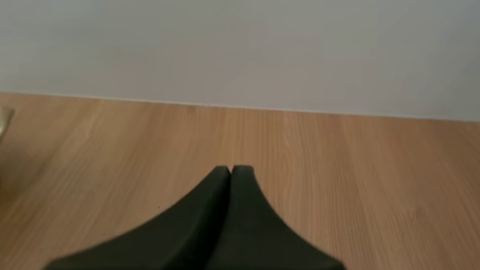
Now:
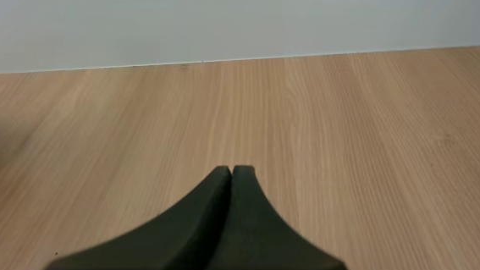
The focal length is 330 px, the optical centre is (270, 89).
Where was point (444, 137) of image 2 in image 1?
[416, 210]
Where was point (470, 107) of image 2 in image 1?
[442, 182]
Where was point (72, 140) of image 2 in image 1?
[86, 172]
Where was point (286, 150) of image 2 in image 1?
[278, 206]
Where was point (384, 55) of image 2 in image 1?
[373, 120]
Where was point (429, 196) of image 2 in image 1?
[397, 266]
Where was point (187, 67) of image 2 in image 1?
[194, 109]
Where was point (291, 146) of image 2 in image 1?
[283, 202]
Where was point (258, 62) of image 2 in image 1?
[260, 112]
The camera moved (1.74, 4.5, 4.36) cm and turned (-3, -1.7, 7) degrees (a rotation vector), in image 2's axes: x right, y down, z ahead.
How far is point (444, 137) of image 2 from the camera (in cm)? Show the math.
In image 1: (416, 210)
Lens distortion: small
Without the rotation = (416, 210) rotated by (3, 1.7, -7) degrees = (438, 173)
Disparity in y = 173 - 137 = 36 px
Pixels from centre = 173 - 89 = 84 px
Depth = (focal length * move down - pixels from centre * move ahead) / disparity = (330 * 4.5 - 84 * 4.36) / 36 = (1485 - 366.24) / 36 = 1118.76 / 36 = 31.1 cm
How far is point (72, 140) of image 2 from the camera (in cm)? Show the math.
In image 1: (86, 172)
Lens distortion: small
Without the rotation = (86, 172) rotated by (3, 1.7, -7) degrees = (111, 173)
Disparity in x = 111 - 72 = 39 px
Pixels from centre = 111 - 270 = -159 px
Depth = (focal length * move right - pixels from centre * move ahead) / disparity = (330 * 1.74 - (-159) * 4.36) / 39 = (574.2 - (-693.24)) / 39 = 1267.44 / 39 = 32.5 cm
